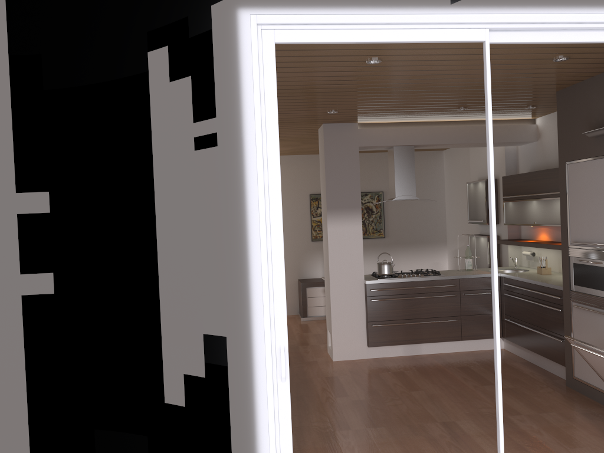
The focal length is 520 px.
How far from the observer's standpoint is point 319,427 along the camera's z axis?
4119mm

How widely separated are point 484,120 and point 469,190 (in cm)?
148

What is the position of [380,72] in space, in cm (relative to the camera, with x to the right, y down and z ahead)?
(58, -113, 386)

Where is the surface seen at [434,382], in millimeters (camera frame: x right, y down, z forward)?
(1285, 1514, 5075)

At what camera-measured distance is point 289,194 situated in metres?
8.83

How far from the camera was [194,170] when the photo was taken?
2375mm

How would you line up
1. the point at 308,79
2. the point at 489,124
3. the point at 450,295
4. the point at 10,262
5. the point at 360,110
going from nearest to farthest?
the point at 10,262, the point at 489,124, the point at 308,79, the point at 360,110, the point at 450,295

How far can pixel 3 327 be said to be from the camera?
2297 mm

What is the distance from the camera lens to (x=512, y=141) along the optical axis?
6.15 metres

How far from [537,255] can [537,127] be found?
1525mm

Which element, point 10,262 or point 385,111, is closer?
point 10,262

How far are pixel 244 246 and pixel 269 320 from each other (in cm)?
36

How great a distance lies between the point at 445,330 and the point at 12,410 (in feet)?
15.5

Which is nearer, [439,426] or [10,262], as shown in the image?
[10,262]

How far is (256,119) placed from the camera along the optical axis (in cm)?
240

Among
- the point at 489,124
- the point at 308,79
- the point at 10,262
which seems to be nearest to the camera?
the point at 10,262

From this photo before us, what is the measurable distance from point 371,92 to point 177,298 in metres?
2.83

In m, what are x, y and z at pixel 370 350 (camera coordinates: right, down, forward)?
(0.78, 1.42, 6.00)

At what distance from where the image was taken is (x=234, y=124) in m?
2.39

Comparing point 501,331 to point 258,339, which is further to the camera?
point 501,331

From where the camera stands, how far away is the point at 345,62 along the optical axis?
3.57 meters

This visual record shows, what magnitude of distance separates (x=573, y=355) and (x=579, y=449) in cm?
132

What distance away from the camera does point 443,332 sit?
6011 millimetres
